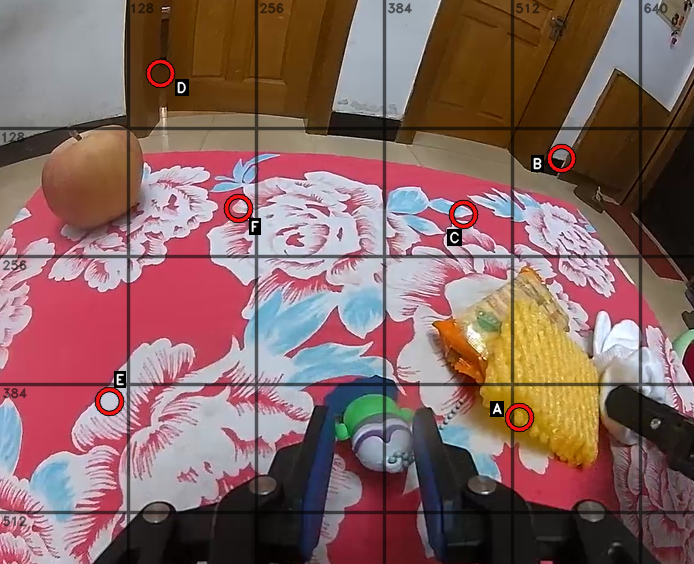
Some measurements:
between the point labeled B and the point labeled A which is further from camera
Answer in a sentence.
Between the point labeled B and the point labeled A, the more distant from the lens is the point labeled B.
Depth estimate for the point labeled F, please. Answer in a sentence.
Looking through the camera, the point labeled F is about 22.9 centimeters away.
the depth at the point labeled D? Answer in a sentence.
The image puts the point labeled D at a depth of 141.3 centimeters.
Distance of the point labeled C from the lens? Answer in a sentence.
The z-distance from the camera to the point labeled C is 27.4 centimeters.
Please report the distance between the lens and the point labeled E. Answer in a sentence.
The camera is separated from the point labeled E by 12.5 centimeters.
